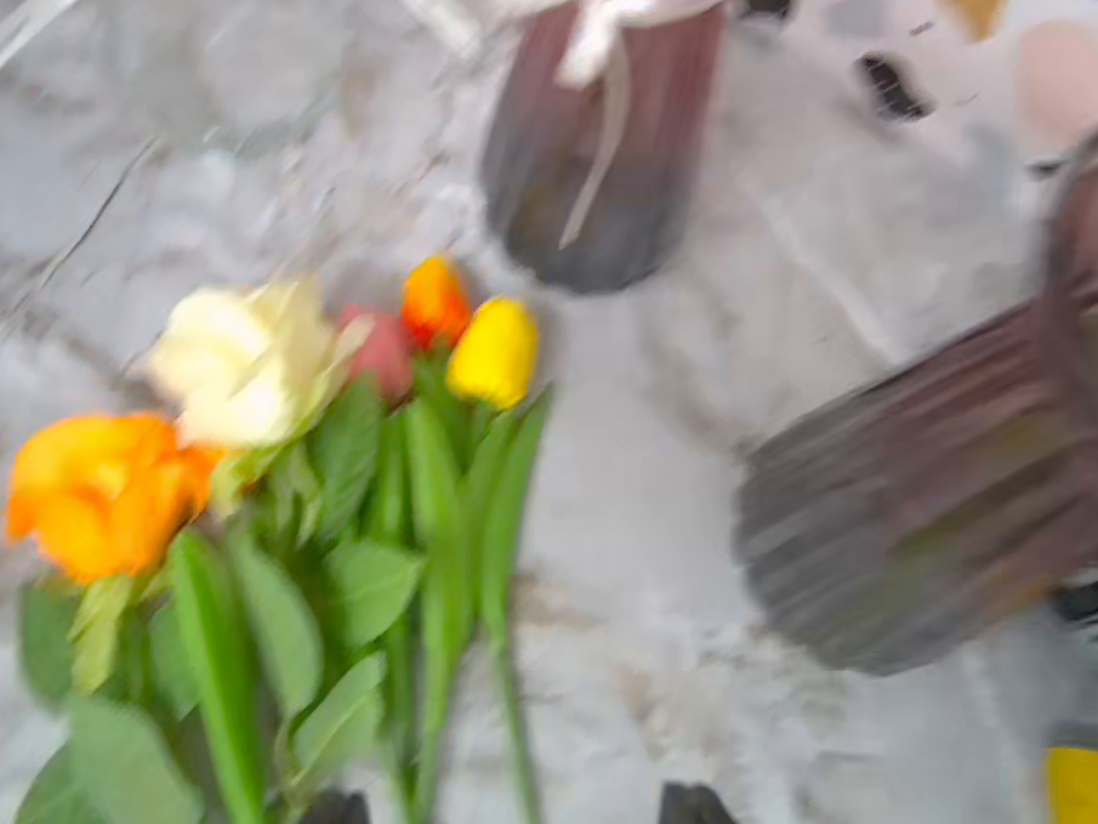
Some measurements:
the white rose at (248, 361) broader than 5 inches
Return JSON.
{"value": false}

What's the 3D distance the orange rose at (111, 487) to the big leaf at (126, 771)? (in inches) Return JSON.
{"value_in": 3.6}

